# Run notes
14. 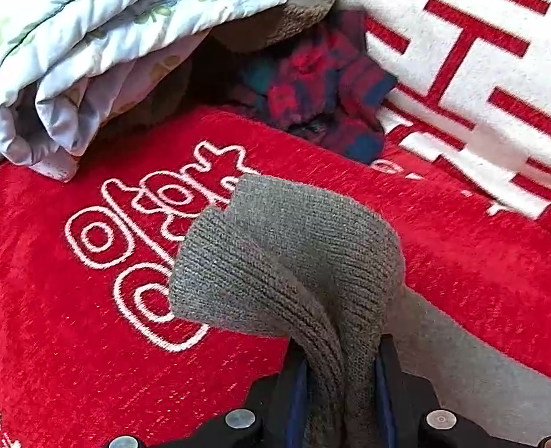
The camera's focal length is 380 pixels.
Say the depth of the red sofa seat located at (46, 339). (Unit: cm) 22
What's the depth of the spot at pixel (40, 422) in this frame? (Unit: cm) 18
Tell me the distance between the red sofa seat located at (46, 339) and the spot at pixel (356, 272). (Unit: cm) 22
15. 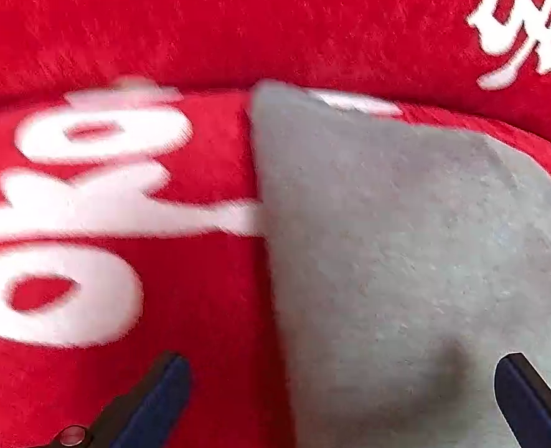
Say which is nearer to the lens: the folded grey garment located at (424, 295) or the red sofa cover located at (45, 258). folded grey garment
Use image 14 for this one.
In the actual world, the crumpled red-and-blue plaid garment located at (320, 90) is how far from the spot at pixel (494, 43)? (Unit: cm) 18
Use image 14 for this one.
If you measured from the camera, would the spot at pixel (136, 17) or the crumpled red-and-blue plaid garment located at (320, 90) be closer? spot at pixel (136, 17)
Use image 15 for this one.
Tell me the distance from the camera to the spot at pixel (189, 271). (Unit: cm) 20
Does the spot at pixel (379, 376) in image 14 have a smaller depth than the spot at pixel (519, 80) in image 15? Yes
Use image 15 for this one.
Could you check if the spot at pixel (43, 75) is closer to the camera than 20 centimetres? No
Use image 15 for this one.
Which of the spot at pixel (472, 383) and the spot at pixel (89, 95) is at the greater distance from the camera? spot at pixel (89, 95)
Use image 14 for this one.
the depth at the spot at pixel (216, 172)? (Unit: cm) 33
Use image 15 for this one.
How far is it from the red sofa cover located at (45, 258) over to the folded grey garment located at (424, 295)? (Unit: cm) 20
